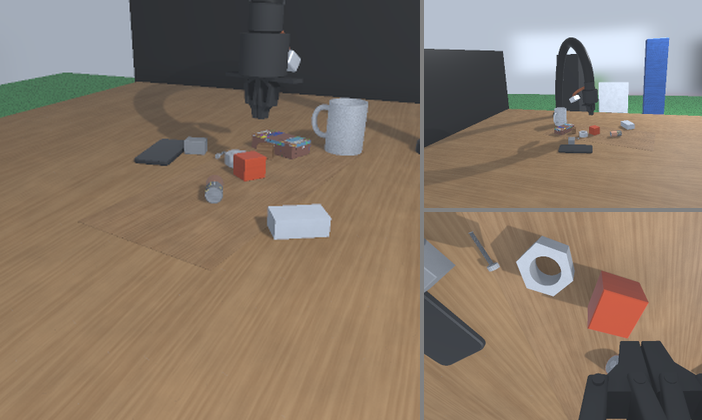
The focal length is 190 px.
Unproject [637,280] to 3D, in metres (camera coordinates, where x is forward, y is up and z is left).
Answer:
(0.168, 0.032, -0.069)

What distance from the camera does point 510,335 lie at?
226mm

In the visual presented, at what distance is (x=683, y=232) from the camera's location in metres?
0.139

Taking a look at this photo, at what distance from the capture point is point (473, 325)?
8.79 inches

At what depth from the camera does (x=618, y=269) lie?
16.4 centimetres

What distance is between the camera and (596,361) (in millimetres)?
236

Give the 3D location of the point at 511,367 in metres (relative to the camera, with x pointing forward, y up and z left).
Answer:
(0.259, -0.064, 0.061)

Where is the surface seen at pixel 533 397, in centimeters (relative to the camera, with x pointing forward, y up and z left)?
(29.4, -11.7, 3.9)

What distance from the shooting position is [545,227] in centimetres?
15.3

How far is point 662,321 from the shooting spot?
19.1cm

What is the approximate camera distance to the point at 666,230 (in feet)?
0.459

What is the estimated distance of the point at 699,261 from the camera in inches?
5.88
